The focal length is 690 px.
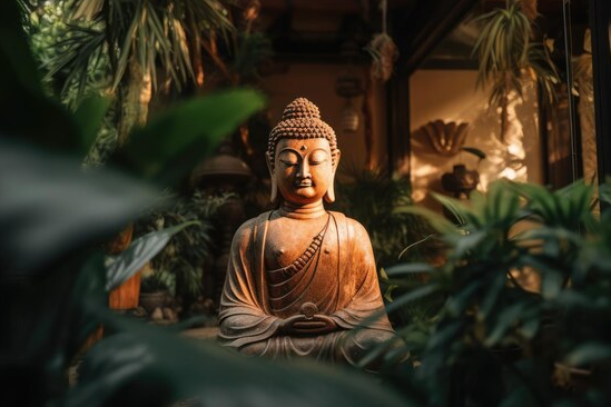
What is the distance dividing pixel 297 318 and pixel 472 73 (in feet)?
14.2

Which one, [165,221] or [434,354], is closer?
[434,354]

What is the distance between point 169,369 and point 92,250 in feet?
1.07

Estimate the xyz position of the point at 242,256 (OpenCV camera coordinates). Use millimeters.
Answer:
(-221, 184, 2417)

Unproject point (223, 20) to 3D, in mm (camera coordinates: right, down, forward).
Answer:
(-519, -1155, 4365)

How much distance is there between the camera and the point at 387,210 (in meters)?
5.23

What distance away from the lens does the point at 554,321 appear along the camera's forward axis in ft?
3.11

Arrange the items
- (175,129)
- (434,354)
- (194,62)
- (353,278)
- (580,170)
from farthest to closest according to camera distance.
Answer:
(194,62) > (580,170) > (353,278) > (434,354) > (175,129)

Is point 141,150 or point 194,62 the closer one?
point 141,150

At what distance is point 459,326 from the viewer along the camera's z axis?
91cm

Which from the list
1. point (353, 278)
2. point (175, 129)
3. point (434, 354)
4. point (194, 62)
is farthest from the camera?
point (194, 62)

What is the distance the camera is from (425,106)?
243 inches

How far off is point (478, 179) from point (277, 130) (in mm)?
3571

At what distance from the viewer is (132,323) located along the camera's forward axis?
68 centimetres

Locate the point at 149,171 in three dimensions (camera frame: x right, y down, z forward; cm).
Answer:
(-16, -3, 73)

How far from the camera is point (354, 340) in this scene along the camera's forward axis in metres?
2.17

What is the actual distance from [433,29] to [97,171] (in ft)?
15.5

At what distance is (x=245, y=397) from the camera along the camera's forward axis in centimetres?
57

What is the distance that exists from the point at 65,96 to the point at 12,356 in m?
3.75

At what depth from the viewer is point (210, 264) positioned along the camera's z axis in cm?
562

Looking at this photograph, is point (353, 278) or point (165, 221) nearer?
point (353, 278)

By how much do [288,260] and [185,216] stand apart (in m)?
3.05

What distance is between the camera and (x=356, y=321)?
7.29 feet
